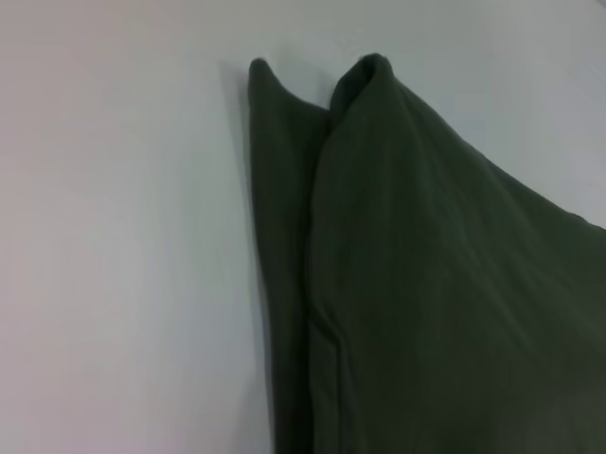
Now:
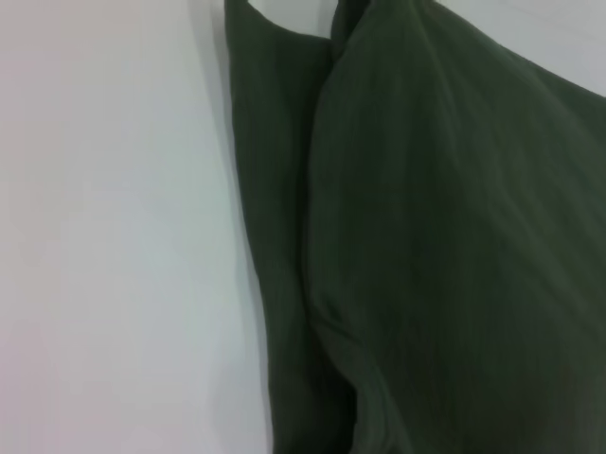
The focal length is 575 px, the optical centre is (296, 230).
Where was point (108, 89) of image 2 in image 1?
[154, 119]
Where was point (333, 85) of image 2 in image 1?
[336, 142]
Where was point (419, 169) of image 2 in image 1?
[404, 216]
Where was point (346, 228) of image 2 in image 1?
[344, 254]
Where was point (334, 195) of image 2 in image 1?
[335, 227]
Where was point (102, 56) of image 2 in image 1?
[150, 93]
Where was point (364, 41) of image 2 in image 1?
[361, 112]
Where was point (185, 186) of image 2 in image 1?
[211, 205]
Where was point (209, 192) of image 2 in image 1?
[230, 213]
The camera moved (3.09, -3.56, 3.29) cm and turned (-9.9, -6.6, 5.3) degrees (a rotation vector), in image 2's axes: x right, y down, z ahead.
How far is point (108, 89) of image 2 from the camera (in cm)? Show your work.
Match in image 1: (154, 119)
Lens distortion: small
Corrected for the turn = (154, 119) rotated by (9.9, 6.6, -5.3) degrees = (203, 26)
Disparity in x = 203 − 108 = 95 px
Pixels from centre = 203 − 296 = -93 px
Depth = (focal length × move right − pixels from centre × move ahead) ÷ disparity = (575 × 3.09 − (-93) × 3.29) ÷ 95 = (1776.75 − (-305.97)) ÷ 95 = 2082.72 ÷ 95 = 21.9 cm
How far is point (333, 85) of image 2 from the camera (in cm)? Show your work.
Match in image 1: (336, 142)
Lens distortion: small
Corrected for the turn = (336, 142) rotated by (9.9, 6.6, -5.3) degrees = (393, 28)
Disparity in x = 393 − 333 = 60 px
Pixels from centre = 393 − 296 = 97 px
Depth = (focal length × move right − pixels from centre × move ahead) ÷ disparity = (575 × 3.09 − 97 × 3.29) ÷ 60 = (1776.75 − 319.13) ÷ 60 = 1457.62 ÷ 60 = 24.3 cm
